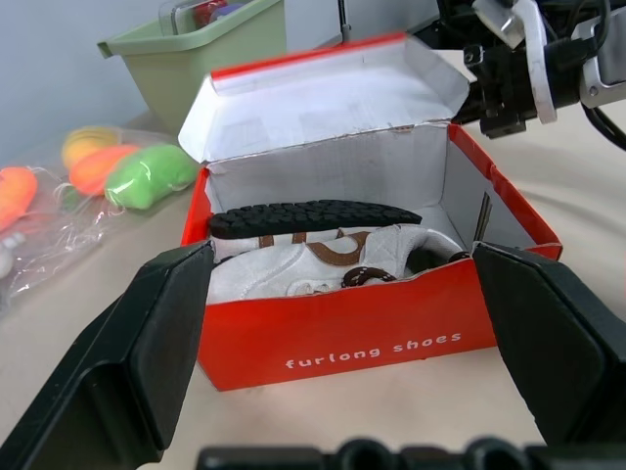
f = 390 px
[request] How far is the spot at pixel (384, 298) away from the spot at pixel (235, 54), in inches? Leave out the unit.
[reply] 15.4
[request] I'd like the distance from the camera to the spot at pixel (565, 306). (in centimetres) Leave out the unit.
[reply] 6.7
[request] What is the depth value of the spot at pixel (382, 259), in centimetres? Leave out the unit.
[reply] 23.5
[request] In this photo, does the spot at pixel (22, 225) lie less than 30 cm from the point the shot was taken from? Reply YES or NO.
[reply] NO
